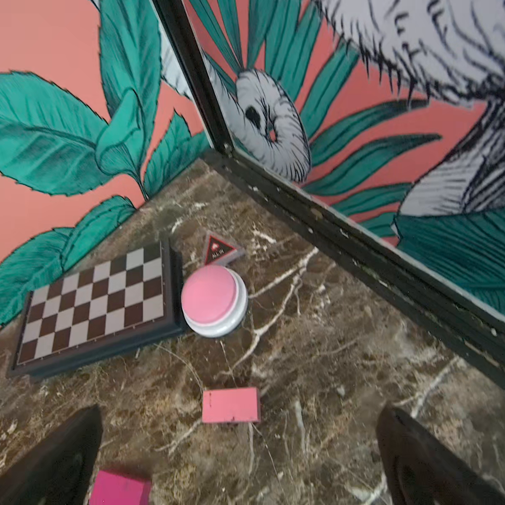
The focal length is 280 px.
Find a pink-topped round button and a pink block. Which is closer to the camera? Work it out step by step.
Pink-topped round button: at (211, 288), depth ~ 34.6 cm
Pink block: at (230, 405), depth ~ 29.4 cm
Compare the depths: 29.4 < 34.6
Answer: pink block
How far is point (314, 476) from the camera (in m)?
0.257
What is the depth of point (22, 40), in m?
0.338
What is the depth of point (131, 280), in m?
0.389
